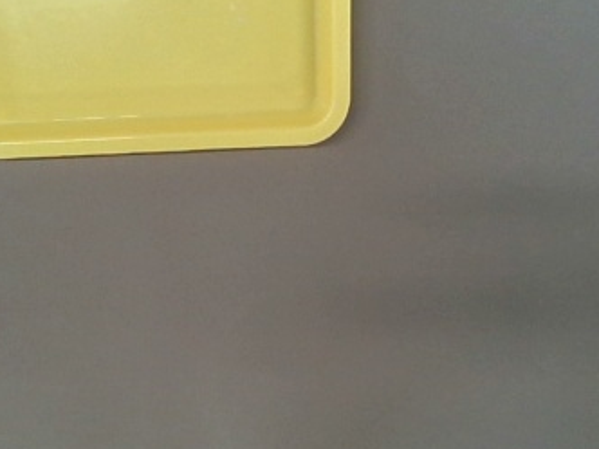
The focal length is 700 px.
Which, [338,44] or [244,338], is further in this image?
[244,338]

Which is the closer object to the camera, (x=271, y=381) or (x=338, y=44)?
(x=338, y=44)

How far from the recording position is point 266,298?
63.1 cm

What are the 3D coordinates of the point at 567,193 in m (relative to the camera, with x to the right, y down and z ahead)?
(0.229, -0.026, 0.621)

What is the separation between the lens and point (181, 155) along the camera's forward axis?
1.931 feet

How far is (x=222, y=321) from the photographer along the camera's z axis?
63.5cm

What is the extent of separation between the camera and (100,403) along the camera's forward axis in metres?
0.651

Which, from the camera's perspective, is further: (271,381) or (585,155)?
(271,381)

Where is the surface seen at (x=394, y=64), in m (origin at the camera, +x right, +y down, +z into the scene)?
(0.076, -0.130, 0.580)

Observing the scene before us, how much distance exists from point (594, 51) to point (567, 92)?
38mm

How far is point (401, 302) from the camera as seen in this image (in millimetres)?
640

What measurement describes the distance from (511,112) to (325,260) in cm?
19.9

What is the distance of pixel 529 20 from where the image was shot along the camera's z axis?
0.578m

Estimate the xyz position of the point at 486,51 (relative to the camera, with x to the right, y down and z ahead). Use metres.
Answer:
(0.150, -0.140, 0.582)

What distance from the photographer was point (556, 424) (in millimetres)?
686

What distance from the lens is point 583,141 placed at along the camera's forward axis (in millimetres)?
609

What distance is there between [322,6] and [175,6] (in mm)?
117

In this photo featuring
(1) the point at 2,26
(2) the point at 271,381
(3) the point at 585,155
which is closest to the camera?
(1) the point at 2,26

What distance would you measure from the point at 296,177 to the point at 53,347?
276 mm

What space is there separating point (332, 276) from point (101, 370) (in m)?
0.234

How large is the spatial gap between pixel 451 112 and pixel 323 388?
27.6cm

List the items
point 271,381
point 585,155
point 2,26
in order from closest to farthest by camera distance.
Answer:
1. point 2,26
2. point 585,155
3. point 271,381

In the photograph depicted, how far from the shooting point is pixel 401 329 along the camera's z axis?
0.648 metres
